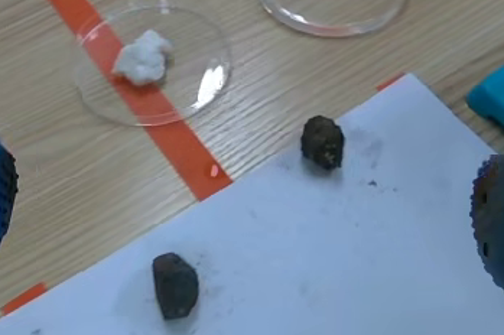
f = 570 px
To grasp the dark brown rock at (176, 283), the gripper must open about 0.7 inches.
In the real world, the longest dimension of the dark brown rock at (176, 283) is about 1.1 inches.
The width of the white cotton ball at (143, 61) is 1.0 inches.
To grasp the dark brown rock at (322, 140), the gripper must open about 0.8 inches.
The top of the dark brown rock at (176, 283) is 0.8 inches above the table.
